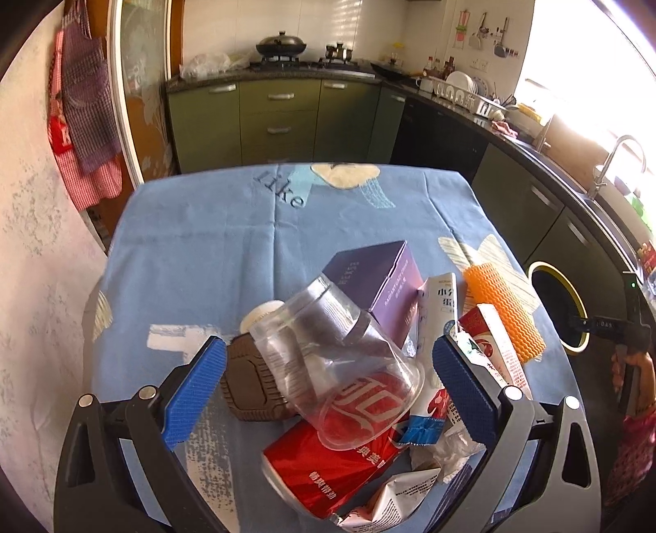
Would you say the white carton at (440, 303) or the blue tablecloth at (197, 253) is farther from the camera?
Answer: blue tablecloth
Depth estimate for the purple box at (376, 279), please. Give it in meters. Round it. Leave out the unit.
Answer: 0.17
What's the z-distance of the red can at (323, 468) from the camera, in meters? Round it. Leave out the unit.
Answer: 0.11
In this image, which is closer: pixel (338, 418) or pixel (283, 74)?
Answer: pixel (338, 418)
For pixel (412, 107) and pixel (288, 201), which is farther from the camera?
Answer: pixel (412, 107)
